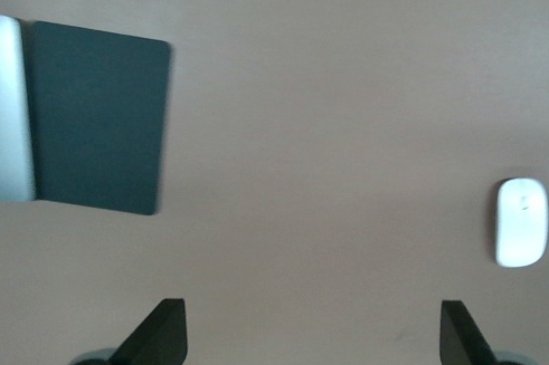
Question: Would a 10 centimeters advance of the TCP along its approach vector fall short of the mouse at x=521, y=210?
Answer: Yep

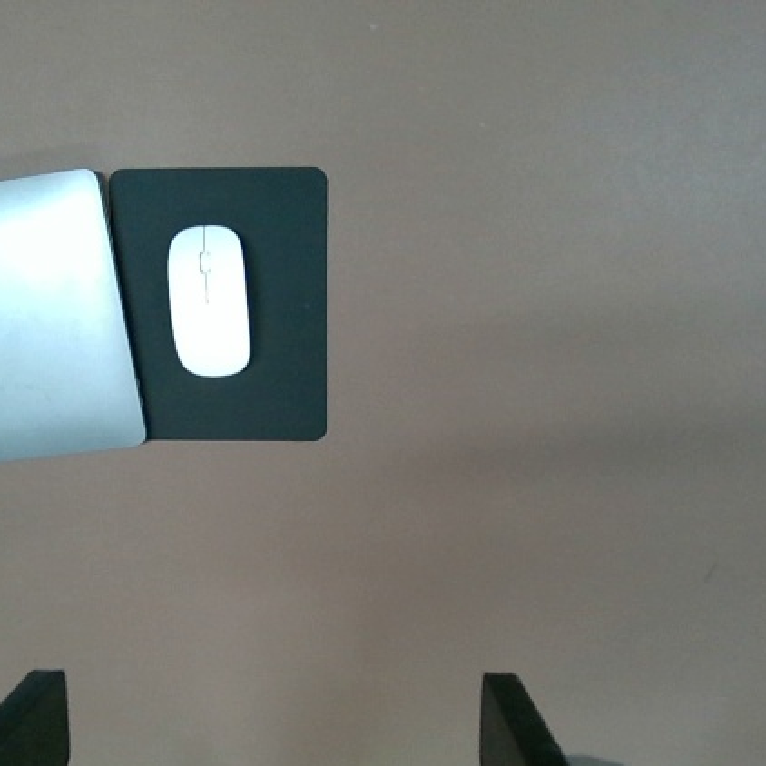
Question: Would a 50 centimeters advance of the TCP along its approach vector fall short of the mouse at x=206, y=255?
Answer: Nope

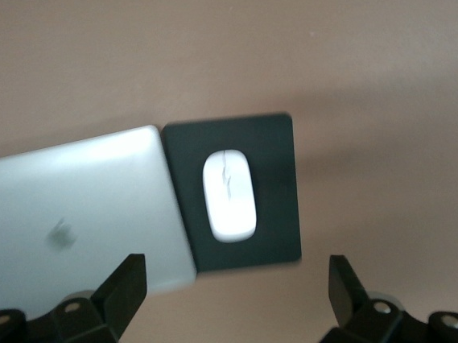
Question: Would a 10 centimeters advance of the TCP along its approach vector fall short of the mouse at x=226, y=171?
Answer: Yep

